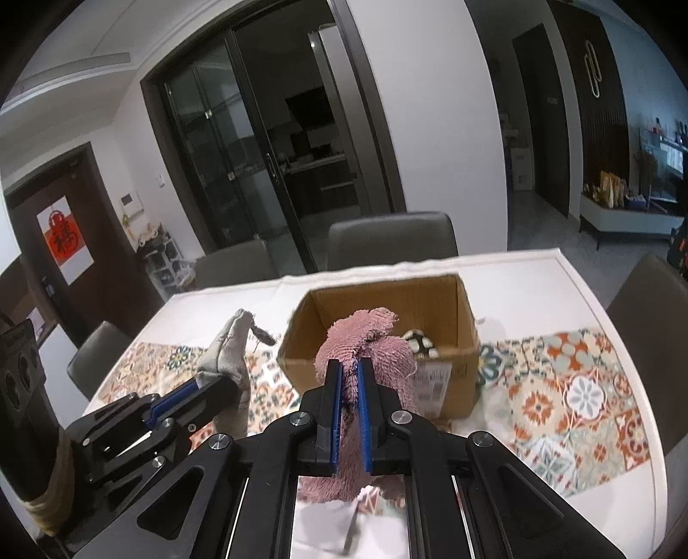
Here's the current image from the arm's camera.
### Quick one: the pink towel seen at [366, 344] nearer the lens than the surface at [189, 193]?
Yep

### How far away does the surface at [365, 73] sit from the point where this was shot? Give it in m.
Approximately 0.973 m

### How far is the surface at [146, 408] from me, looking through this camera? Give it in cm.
Approximately 11.9 cm

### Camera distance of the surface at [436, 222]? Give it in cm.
Approximately 65.5 cm

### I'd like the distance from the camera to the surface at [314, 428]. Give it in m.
Approximately 0.076 m

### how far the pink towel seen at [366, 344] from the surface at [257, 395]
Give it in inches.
Approximately 16.1 in

